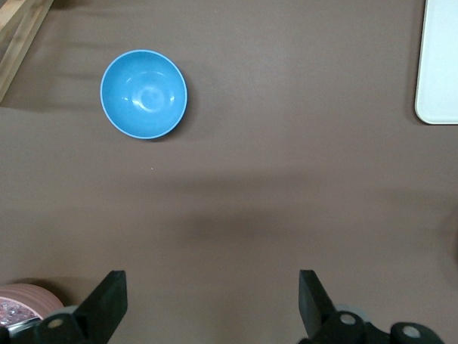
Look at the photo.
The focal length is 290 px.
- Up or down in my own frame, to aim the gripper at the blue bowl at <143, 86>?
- up
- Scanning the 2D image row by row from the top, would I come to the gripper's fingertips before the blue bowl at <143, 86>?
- no
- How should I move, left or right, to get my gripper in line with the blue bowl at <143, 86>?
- left
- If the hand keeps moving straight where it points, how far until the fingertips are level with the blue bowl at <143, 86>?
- 0.336 m
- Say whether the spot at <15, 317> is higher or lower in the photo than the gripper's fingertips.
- lower
